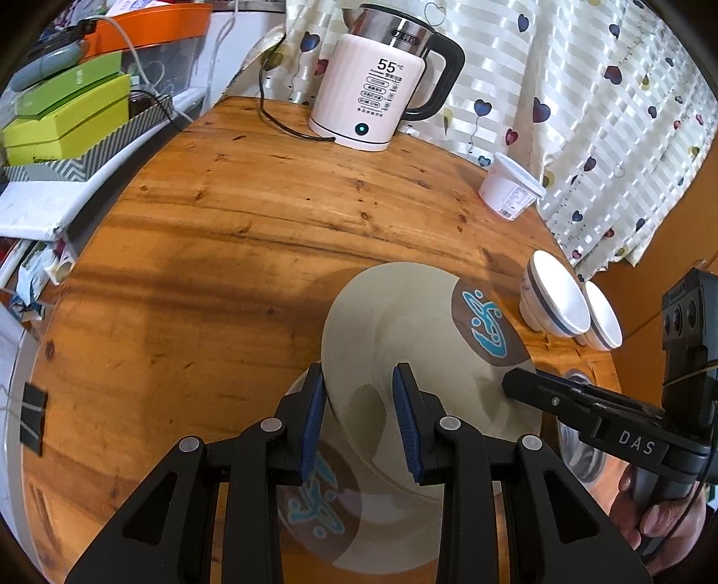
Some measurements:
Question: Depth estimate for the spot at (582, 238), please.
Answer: Close to 77.2 centimetres.

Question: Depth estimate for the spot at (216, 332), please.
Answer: Close to 16.9 centimetres.

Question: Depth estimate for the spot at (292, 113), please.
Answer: Close to 40.8 centimetres.

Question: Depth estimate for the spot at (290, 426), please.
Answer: Close to 7.9 centimetres.

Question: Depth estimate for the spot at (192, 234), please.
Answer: Close to 20.2 centimetres.

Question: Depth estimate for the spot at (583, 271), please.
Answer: Close to 82.8 centimetres.

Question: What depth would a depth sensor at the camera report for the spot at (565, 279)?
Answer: Roughly 28.4 centimetres from the viewpoint.

